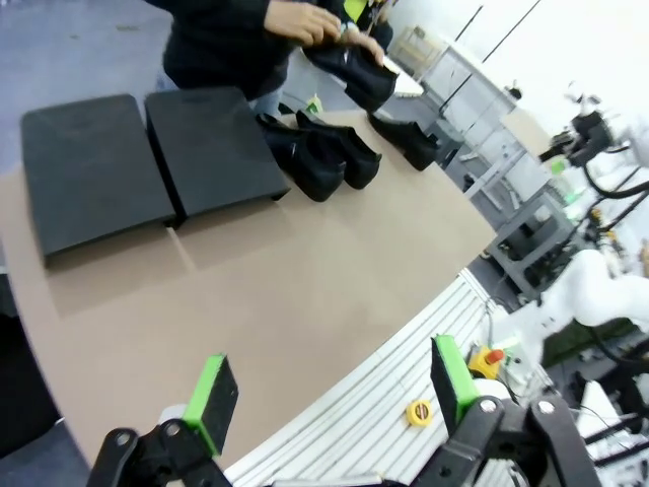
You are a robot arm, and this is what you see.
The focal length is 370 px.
Prompt: How far apart are the surface at (547, 85) and the stand @ (92, 167) in real space, point to point? Tell me briefly.
Response: They're about 12.1 feet apart.

Prompt: Estimate the distance that separates the surface at (414, 358) and the surface at (148, 169). Tell me briefly.
Response: Approximately 2.3 feet.

Prompt: How big is the depth gap between the surface at (414, 358) and the stand @ (92, 167)? Tell me briefly.
Response: Looks like 1.3 feet.

Prompt: Now find how far the surface at (89, 437) is from the surface at (472, 158). Tell me briefly.
Response: Roughly 12.2 feet in a straight line.

Prompt: Which one is more in the foreground, the surface at (547, 85) or the surface at (440, 76)? Tell me briefly.
Response: The surface at (547, 85), I think.

Prompt: How far do you reckon the surface at (440, 76) is from the surface at (500, 265)? Tell me briefly.
Response: Close to 6.9 feet.

Prompt: Where along the depth axis is the surface at (472, 158), counting from the camera? Tell me briefly.
Response: Roughly 11.2 feet.

